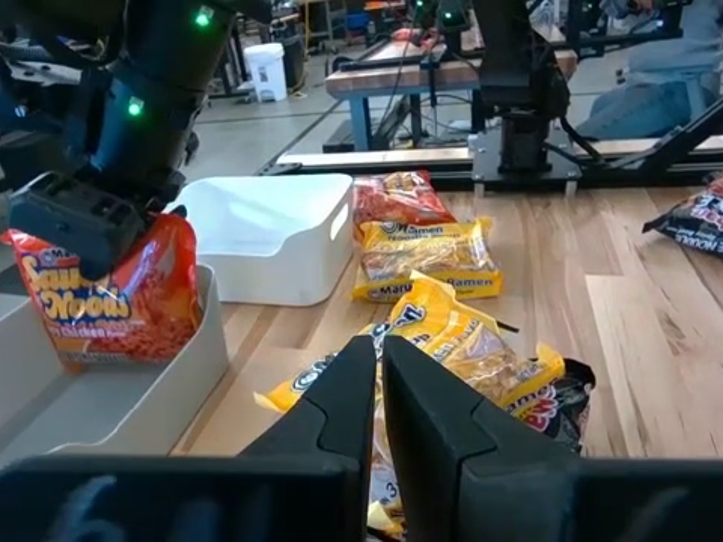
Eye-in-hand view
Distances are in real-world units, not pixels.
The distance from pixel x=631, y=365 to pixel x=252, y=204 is 40 cm.
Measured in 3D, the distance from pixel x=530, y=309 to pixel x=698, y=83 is 160 cm.
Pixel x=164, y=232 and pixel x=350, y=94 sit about 146 cm from each other.
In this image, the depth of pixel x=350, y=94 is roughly 167 cm.
